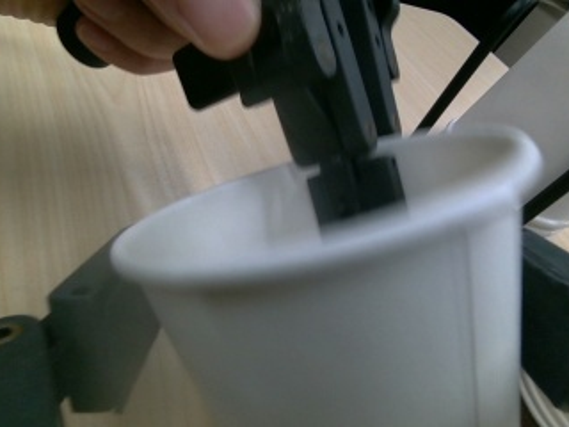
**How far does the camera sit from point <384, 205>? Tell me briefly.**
8.8 centimetres, roughly.

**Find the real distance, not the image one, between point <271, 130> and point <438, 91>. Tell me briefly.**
My estimate is 22.5 centimetres.

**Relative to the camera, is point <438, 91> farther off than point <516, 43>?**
no

